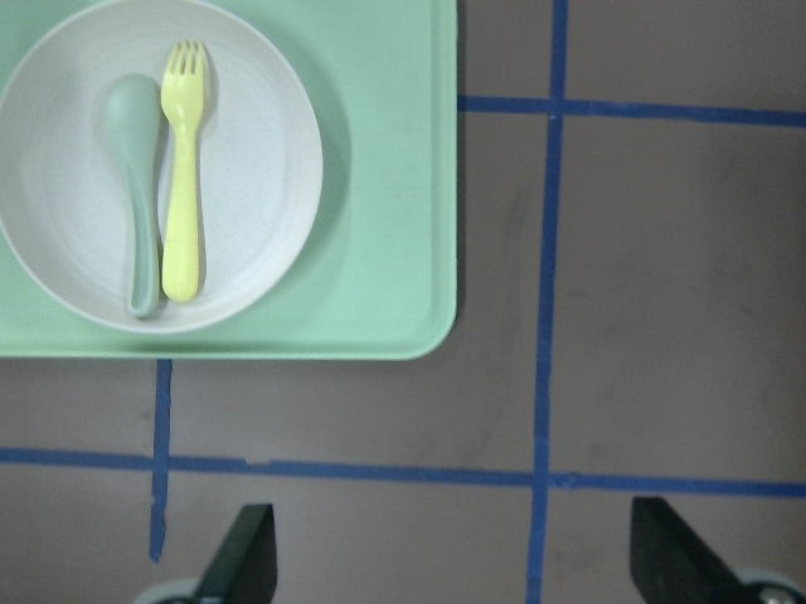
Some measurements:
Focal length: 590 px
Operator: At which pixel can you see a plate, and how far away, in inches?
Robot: <265, 162>, 14 inches
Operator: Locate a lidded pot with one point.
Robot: not found
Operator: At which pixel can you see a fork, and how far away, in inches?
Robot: <184, 190>, 14 inches
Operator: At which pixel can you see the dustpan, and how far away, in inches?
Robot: no dustpan in this image
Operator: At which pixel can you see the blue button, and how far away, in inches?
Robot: not in view
